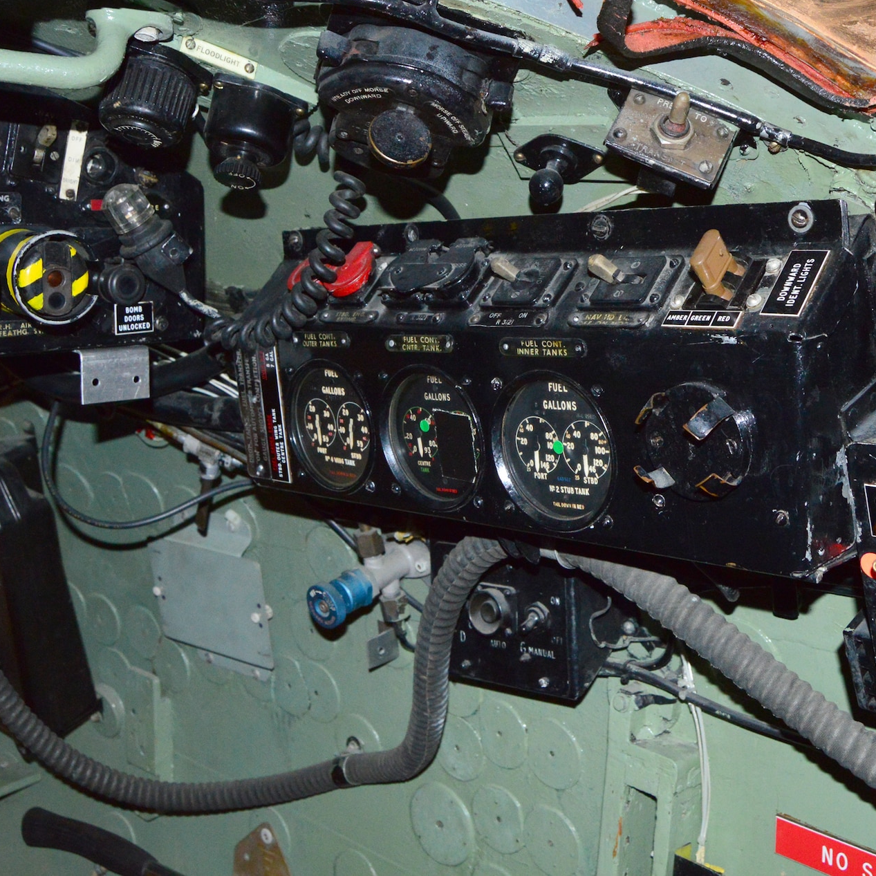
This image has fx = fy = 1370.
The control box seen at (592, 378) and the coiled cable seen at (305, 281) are 176 mm apart.
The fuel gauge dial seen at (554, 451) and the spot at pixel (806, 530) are 127 mm apart.
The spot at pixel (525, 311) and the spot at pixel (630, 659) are 215 mm apart.
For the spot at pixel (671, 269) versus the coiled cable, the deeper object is the coiled cable.
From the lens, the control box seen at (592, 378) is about 538 mm away.
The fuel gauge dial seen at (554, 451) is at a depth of 576 mm.
